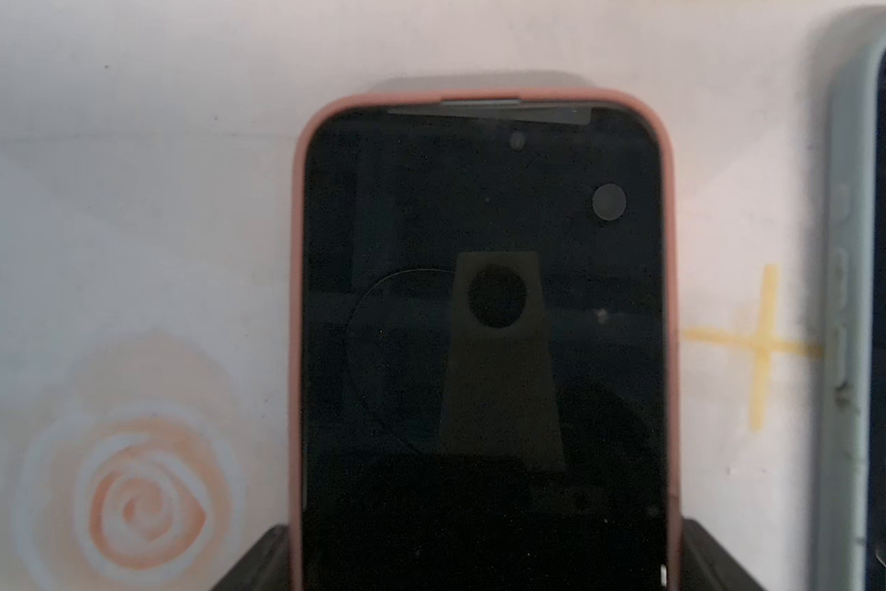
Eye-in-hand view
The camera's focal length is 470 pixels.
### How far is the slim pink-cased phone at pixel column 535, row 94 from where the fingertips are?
0.083 meters

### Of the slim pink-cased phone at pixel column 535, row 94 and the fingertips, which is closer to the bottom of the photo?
the fingertips

